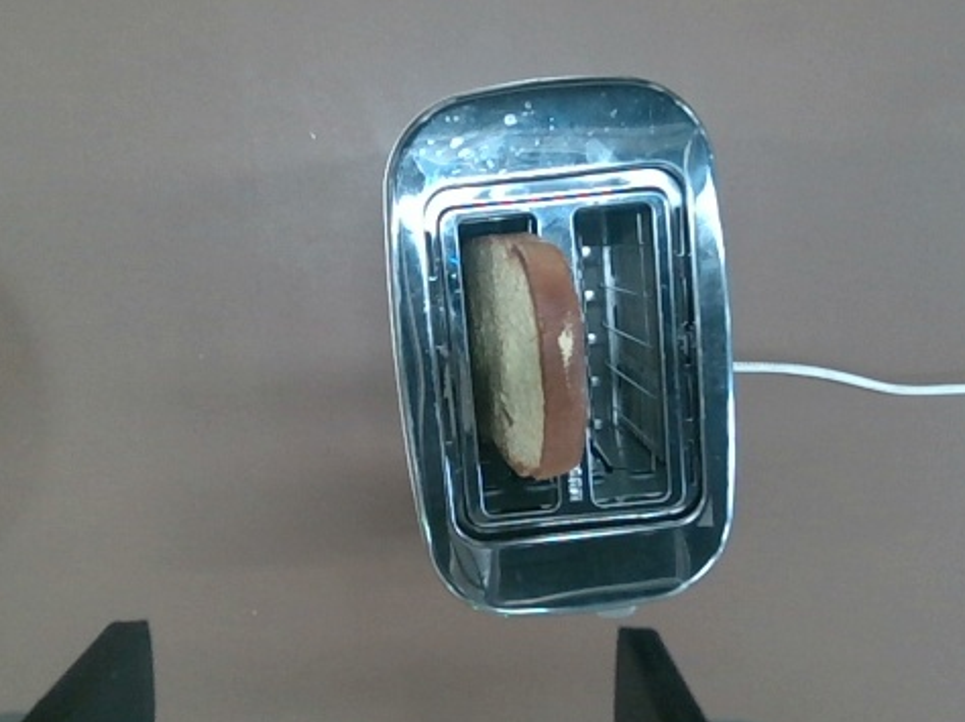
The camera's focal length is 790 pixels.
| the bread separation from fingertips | 18.0 cm |
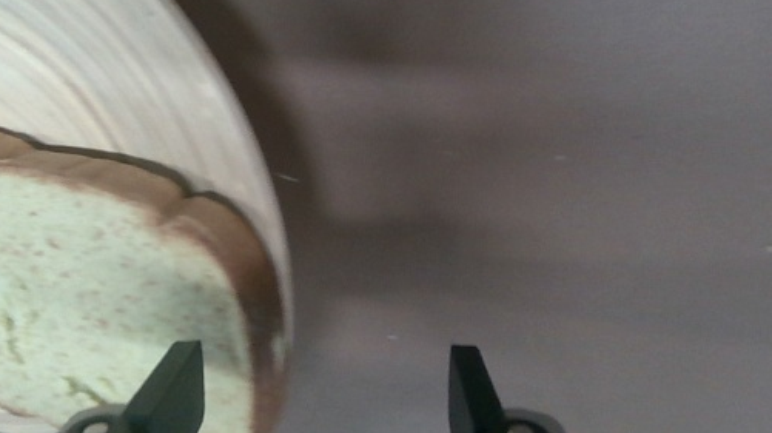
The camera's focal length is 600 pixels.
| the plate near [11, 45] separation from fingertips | 14.9 cm |
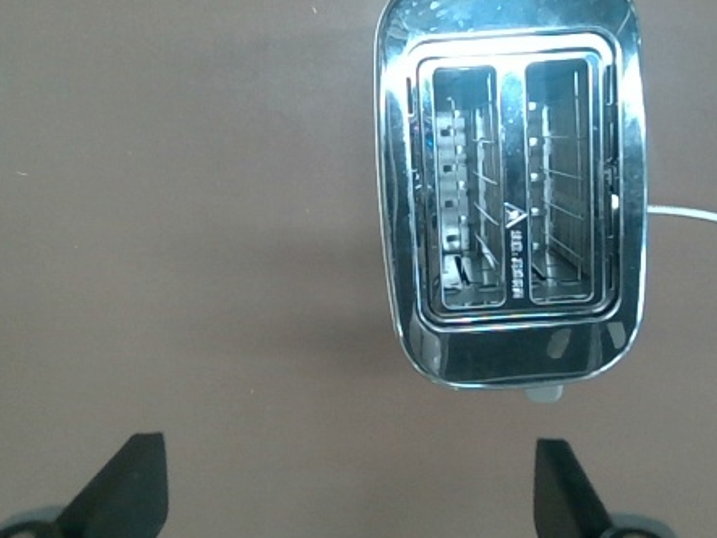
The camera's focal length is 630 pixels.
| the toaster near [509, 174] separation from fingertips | 23.4 cm |
